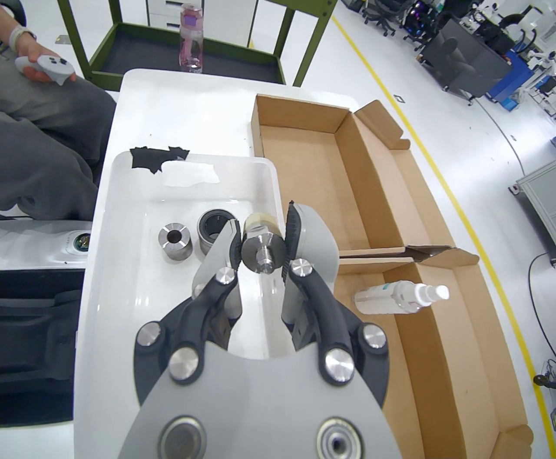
- From this photo, how wide is the spray bottle at x=398, y=297 in cm? No need to be exact.
- 4 centimetres.
- Please determine how far apart the steel cylinder at x=174, y=243 and the white tray at x=104, y=269 are. (in cm) No need to be exact.
- 8 centimetres.
- So how far away from us is the spray bottle at x=398, y=297 in this picture in cm? No need to be exact.
- 25 centimetres.
- Distance of the steel cylinder at x=174, y=243 from the lens in cm? No need to be exact.
- 28 centimetres.
